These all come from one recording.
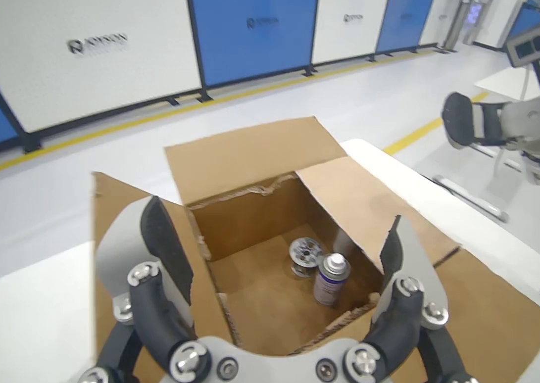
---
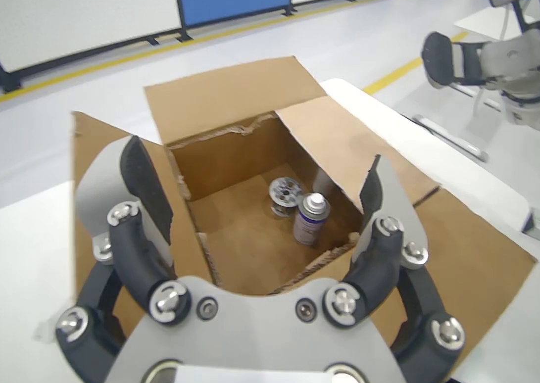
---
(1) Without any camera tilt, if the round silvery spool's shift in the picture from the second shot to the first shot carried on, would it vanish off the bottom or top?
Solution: Bottom
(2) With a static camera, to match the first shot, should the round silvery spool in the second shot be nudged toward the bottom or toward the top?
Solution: Toward the bottom
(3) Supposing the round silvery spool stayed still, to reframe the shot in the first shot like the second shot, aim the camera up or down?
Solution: Down
